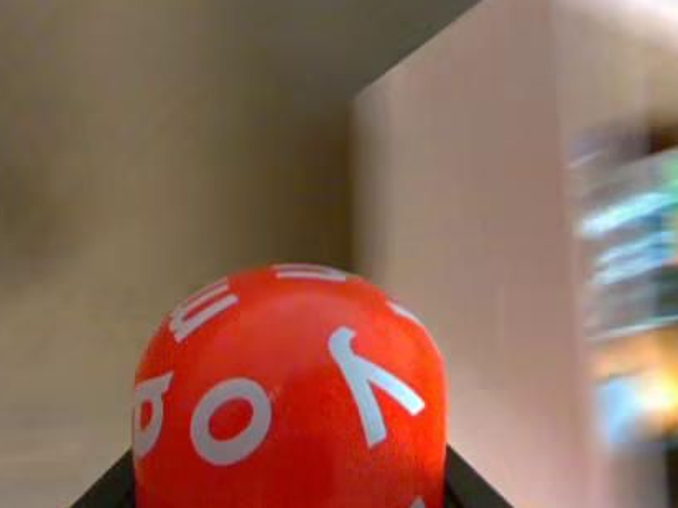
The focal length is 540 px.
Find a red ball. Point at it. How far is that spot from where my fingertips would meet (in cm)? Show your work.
Where the fingertips would meet: at (288, 454), depth ≈ 9.5 cm
Red ball: at (290, 393), depth ≈ 6.7 cm
Ahead = object depth − fingertip depth = 6.7 − 9.5 = -2.8 cm
Right of the fingertips ≈ 0.1 cm
Down from the fingertips ≈ -1.8 cm
Total distance = √(ahead² + right² + down²) = √((-2.8)² + 0.1² + (-1.8)²) = 3.3 cm
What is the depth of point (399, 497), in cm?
6.7
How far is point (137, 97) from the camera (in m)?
0.194
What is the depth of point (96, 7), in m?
0.193
